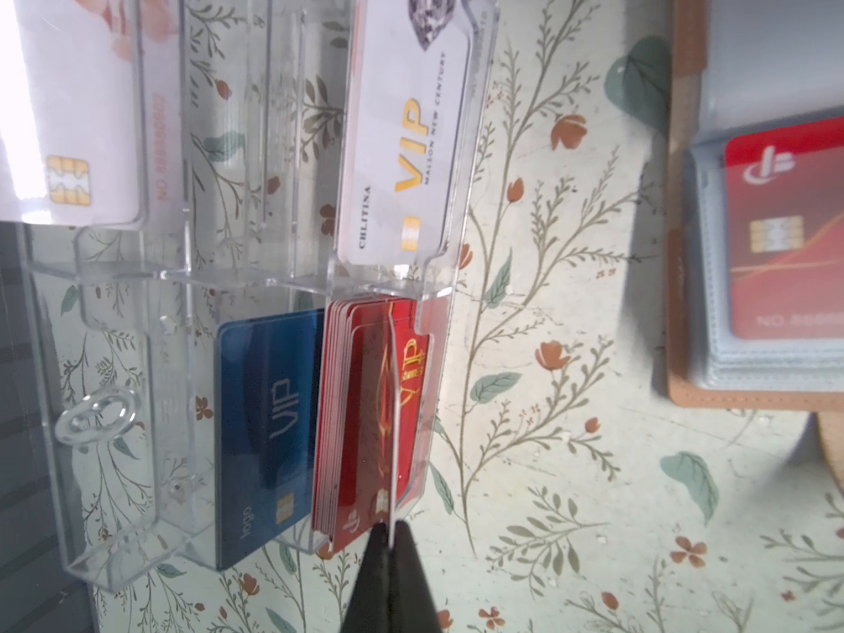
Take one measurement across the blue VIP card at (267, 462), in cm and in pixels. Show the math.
True size ≈ 8.6 cm
Opposite edges: (266, 542), (270, 316)
Size in pixels = √((270 - 266)² + (542 - 316)²) = 226 px
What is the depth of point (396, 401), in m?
0.125
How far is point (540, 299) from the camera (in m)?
0.148
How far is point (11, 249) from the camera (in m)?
0.287
